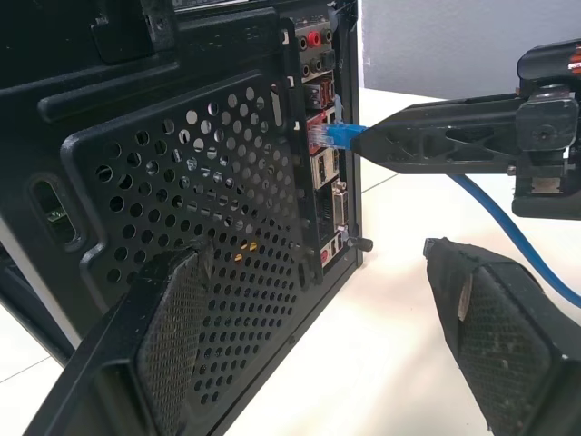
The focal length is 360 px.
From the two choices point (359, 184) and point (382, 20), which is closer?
point (359, 184)

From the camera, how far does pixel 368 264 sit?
0.923 ft

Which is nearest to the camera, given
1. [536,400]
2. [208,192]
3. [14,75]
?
[536,400]

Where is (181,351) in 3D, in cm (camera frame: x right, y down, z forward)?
(-2.3, 2.8, 7.6)

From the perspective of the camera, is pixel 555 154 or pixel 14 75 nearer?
pixel 14 75

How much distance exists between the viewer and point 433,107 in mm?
147

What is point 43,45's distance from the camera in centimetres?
8.8

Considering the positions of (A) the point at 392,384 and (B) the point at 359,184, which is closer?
(A) the point at 392,384

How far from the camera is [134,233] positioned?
11.8cm

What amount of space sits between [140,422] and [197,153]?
0.09 meters

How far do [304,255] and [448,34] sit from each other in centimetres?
59.0

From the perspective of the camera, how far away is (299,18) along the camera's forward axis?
16.4 centimetres

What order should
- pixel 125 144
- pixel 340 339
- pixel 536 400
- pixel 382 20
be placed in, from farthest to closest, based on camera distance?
pixel 382 20 > pixel 340 339 > pixel 125 144 > pixel 536 400

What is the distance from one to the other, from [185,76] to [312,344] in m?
0.17

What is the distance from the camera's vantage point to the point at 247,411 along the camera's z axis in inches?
7.60

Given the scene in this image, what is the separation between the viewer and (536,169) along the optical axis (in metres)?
0.12

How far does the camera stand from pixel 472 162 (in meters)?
0.13

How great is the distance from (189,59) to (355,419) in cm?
18.2

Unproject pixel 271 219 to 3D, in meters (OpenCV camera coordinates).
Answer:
(-0.009, 0.000, 0.180)

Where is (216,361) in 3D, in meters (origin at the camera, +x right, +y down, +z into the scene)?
(-0.034, 0.066, 0.166)

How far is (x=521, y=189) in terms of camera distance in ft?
0.43

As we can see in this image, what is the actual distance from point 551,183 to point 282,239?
0.12 m

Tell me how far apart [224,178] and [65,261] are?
0.07 metres
